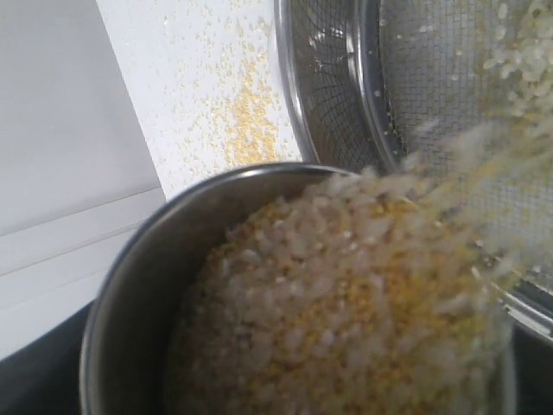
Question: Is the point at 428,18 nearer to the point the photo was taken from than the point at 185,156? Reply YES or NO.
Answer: YES

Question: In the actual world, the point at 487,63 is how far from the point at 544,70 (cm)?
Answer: 1.9 cm

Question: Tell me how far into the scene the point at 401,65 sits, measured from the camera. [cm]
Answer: 18.2 cm

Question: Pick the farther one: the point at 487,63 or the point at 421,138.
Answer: the point at 421,138

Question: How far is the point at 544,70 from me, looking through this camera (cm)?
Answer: 13.9 cm

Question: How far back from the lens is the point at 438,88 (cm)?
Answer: 17.2 cm

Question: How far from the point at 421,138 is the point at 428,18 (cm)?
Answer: 4.9 cm

